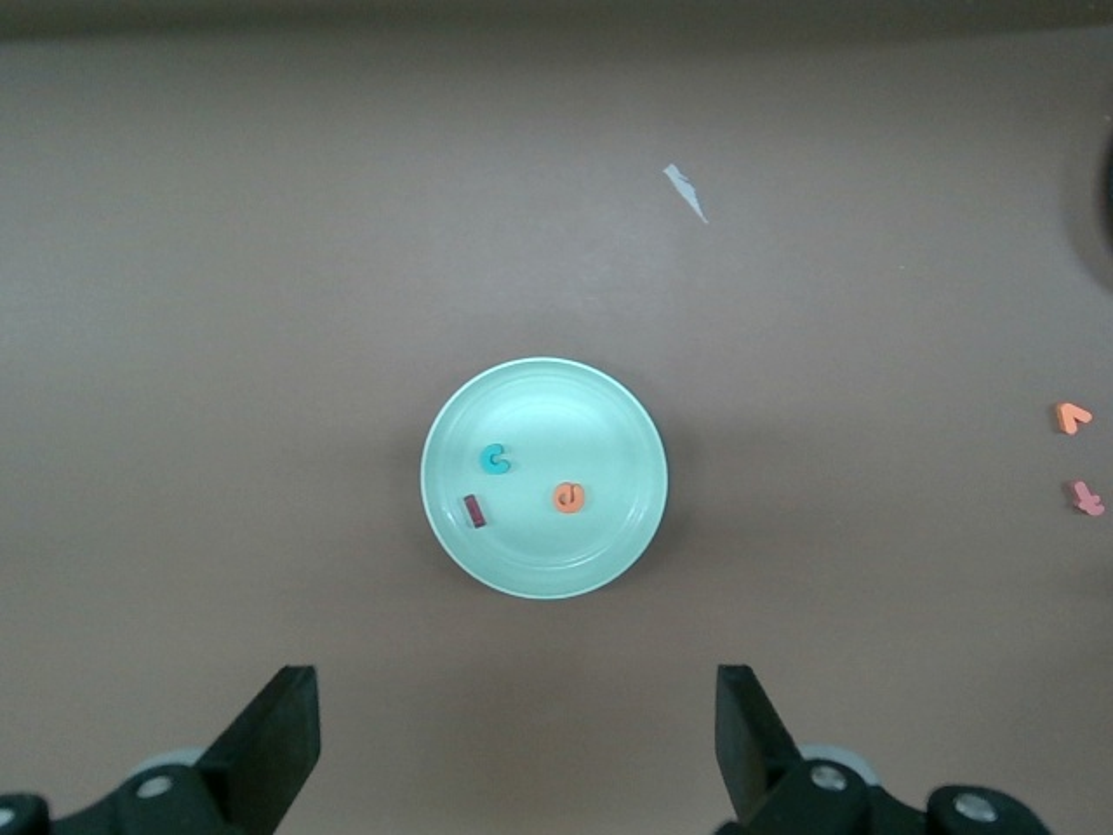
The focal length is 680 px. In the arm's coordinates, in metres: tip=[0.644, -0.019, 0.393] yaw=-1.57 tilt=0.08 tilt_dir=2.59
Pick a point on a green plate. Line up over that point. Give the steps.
Green plate: pixel (566, 425)
Where the gripper would land: (571, 424)
Gap right in the picture ≈ -0.004 m
Gap up in the picture ≈ -0.001 m
Picture right, in the arm's axes = (cos(yaw), sin(yaw)) = (cos(-1.57), sin(-1.57)) = (0.001, -1.000)
Picture up, in the arm's axes = (-sin(yaw), cos(yaw)) = (1.000, 0.001)
Move = gap right × picture right + gap up × picture up = -0.004 × (0.001, -1.000) + (-0.001) × (1.000, 0.001) = (-0.001, 0.004) m
Target = tip + move = (0.644, -0.019) + (-0.001, 0.004) = (0.643, -0.015) m
Length of the move = √((-0.001)² + 0.004²) = 0.004 m
Lined up to begin with (within 0.02 m)? 0.004 < 0.02, so yes
